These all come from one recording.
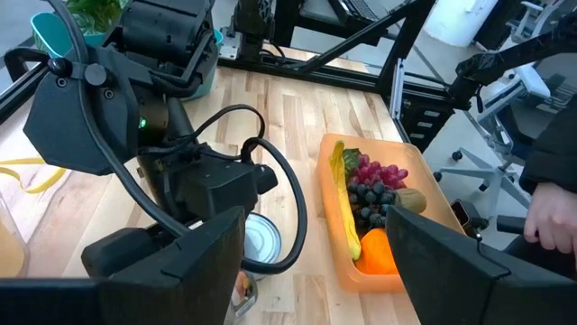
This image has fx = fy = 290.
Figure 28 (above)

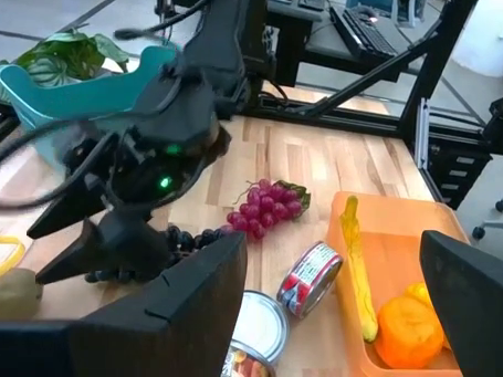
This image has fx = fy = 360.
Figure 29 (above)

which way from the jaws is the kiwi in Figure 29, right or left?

Left.

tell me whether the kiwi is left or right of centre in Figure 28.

Right.

